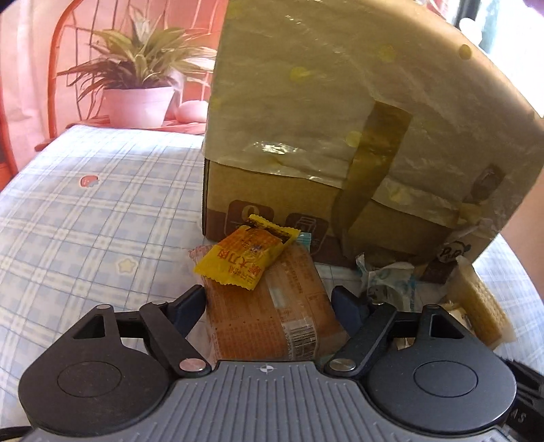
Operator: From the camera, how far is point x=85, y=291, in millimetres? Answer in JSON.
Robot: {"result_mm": 162}
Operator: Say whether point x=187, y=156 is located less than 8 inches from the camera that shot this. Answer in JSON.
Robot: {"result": false}
